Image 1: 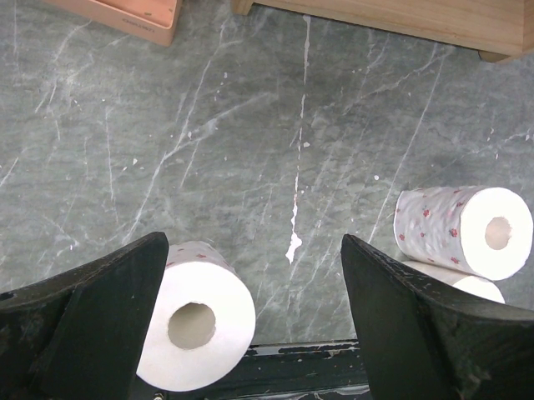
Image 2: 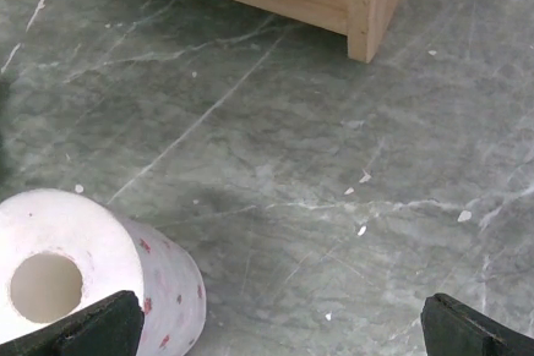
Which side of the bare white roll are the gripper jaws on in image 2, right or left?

right

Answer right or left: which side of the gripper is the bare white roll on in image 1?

right

